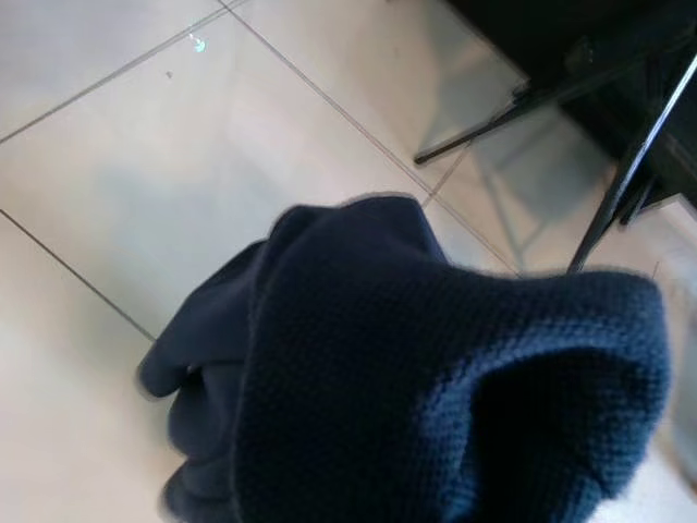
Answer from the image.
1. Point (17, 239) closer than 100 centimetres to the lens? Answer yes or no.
yes
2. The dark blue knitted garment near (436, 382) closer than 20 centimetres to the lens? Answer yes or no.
yes
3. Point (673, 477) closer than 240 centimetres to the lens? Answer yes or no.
yes
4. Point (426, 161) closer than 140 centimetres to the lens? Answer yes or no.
yes
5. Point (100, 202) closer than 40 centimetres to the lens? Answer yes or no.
no
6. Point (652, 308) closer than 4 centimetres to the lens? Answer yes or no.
no
